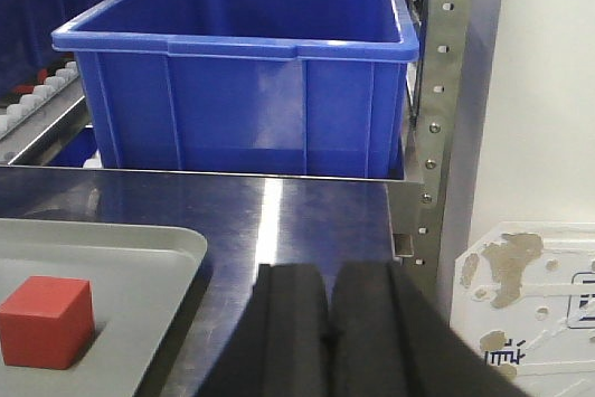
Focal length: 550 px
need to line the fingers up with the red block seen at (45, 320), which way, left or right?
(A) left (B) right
A
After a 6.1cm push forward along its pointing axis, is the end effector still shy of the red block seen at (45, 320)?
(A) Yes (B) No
A
